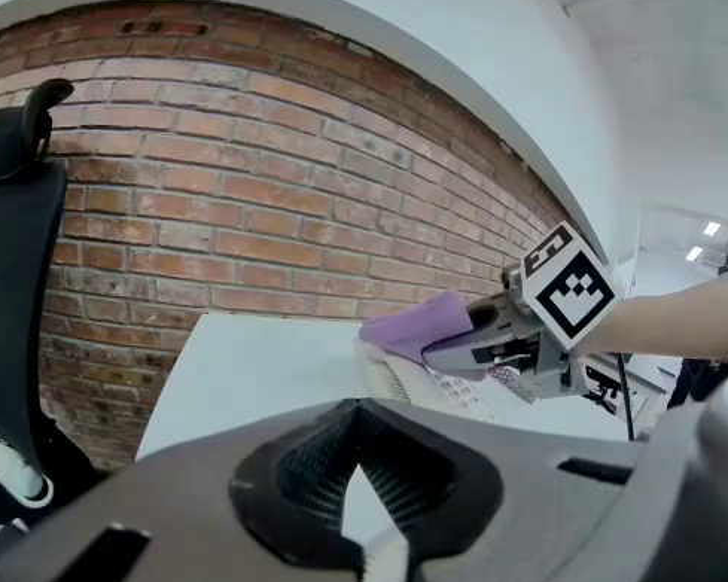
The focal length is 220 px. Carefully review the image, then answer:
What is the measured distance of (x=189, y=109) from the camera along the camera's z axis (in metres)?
0.303

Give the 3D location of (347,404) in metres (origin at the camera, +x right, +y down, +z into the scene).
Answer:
(-0.008, 0.057, 0.105)

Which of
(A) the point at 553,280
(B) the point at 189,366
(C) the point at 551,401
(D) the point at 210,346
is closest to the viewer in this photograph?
(A) the point at 553,280

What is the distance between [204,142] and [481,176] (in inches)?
31.19

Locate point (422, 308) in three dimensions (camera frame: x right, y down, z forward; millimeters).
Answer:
(63, 19, 239)

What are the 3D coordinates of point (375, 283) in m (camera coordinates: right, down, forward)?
(0.032, -0.020, 0.603)

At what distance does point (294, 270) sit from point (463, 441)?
0.486m

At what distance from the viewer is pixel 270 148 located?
1.312 ft

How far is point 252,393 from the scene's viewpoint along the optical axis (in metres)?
0.261

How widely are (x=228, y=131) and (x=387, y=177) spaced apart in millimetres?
379

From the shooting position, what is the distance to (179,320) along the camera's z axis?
40.8 cm

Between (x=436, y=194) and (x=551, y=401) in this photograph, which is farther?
(x=436, y=194)

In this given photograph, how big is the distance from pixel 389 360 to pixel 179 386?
268 mm

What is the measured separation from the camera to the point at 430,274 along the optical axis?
68.2cm

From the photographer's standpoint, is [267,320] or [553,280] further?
[267,320]

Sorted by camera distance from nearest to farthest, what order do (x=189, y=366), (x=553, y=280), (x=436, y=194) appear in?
(x=553, y=280) → (x=189, y=366) → (x=436, y=194)

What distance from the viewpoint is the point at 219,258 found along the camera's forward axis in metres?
0.417

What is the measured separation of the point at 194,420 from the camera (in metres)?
0.186

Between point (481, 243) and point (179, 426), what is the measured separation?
2.956 feet

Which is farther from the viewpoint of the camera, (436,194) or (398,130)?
(436,194)

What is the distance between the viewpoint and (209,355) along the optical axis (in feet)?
0.996

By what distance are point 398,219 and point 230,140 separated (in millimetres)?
435

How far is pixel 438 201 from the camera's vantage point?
620mm
